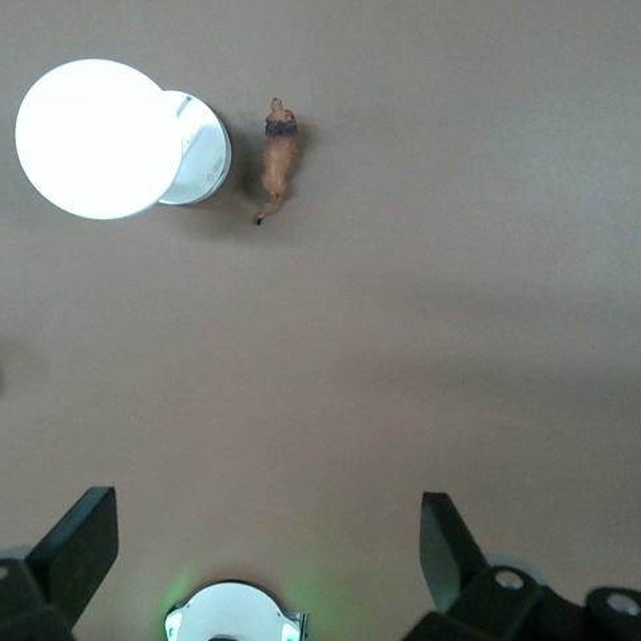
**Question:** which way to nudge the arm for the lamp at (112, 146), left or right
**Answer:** In this image, the lamp at (112, 146) sits on the gripper's left.

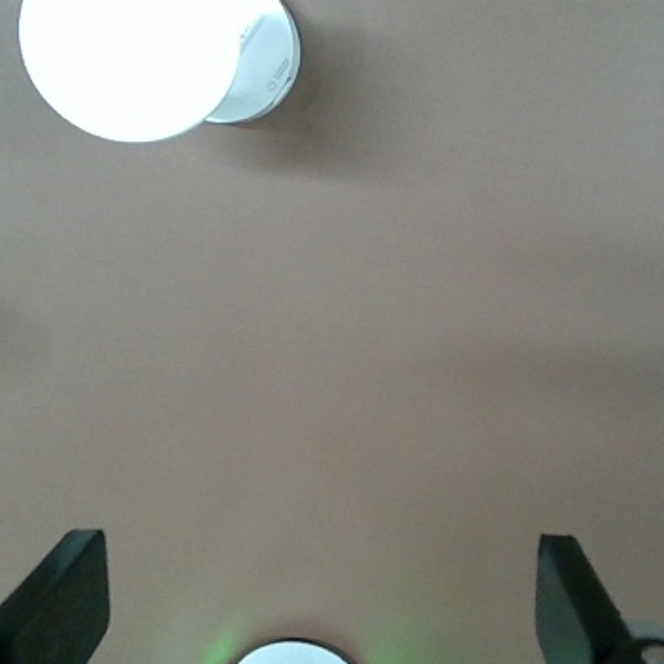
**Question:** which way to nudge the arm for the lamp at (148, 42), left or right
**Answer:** In this image, the lamp at (148, 42) sits on the gripper's left.

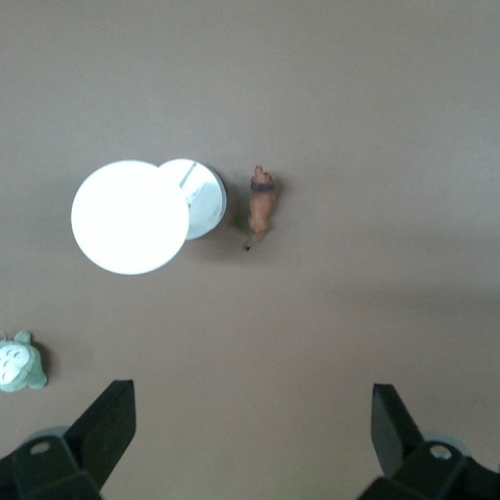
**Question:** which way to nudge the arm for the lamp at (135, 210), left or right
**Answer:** In this image, the lamp at (135, 210) sits on the gripper's left.

